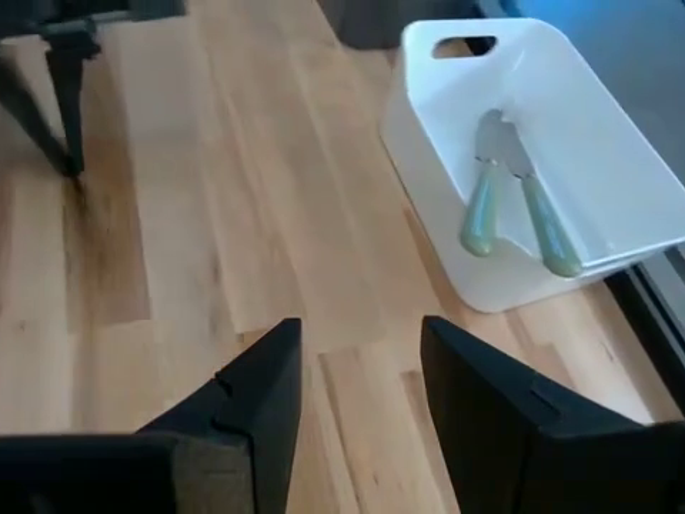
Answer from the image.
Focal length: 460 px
1. Would it be wrong to say the gripper is to the left of the handle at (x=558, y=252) in the wrist camera image?
no
2. If this photo were mirrored horizontally, on which side of the gripper would the handle appear, left or right?
left
3. Which side should I shove the white bin at (x=628, y=209) from, right or left, so it slides out of the frame across the closer side edge?
left
